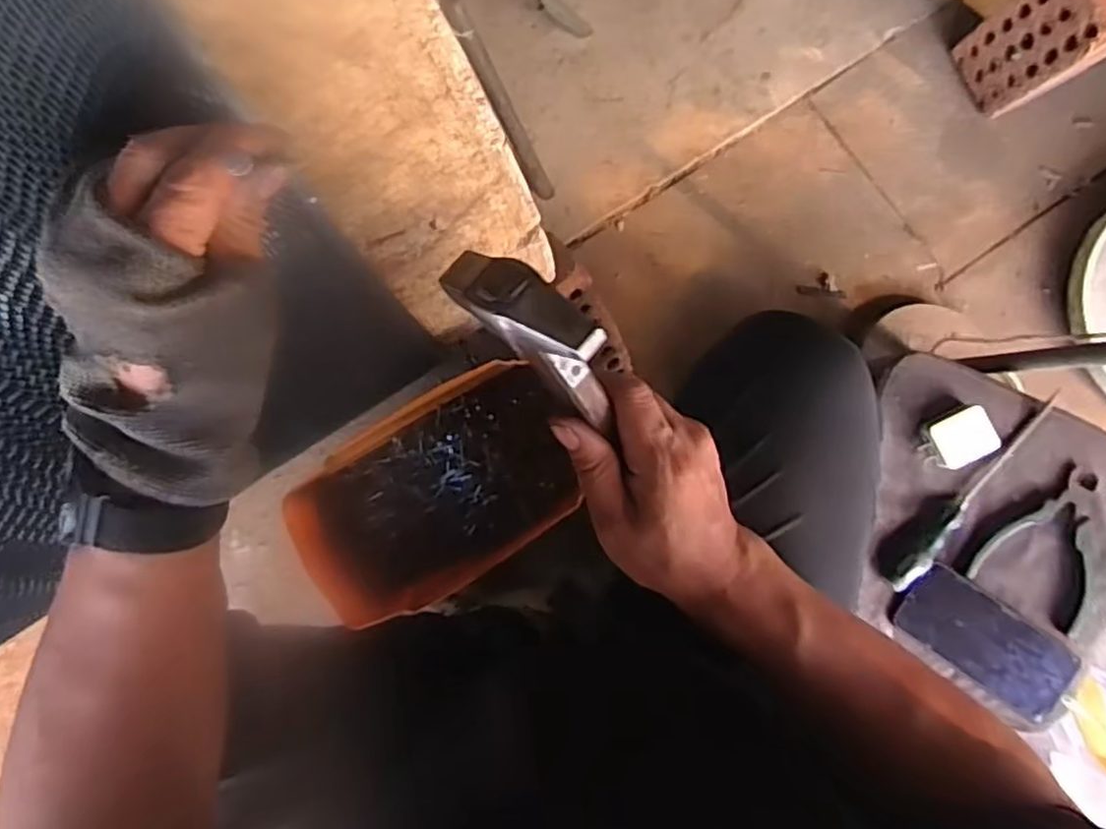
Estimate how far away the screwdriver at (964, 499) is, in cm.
67.5
